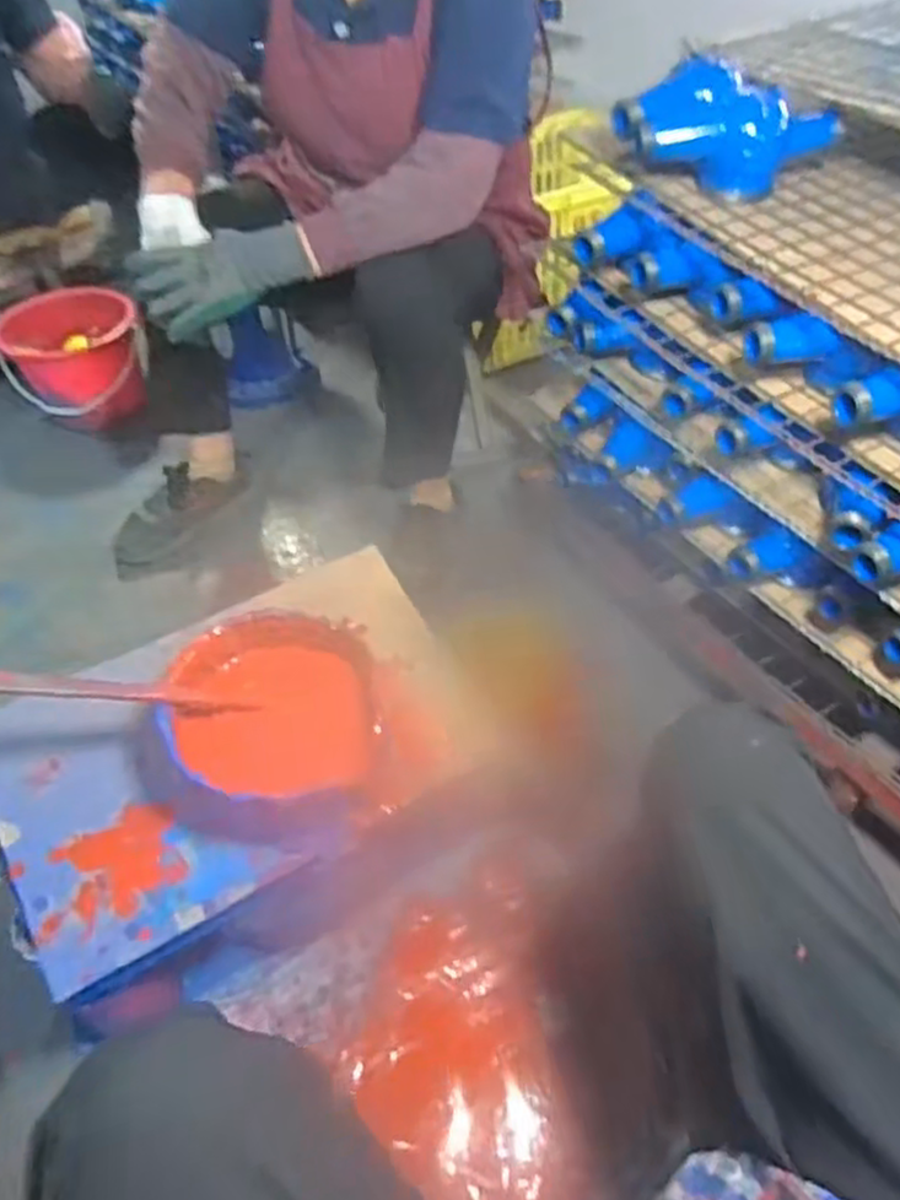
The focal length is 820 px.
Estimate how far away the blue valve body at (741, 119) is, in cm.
88.8
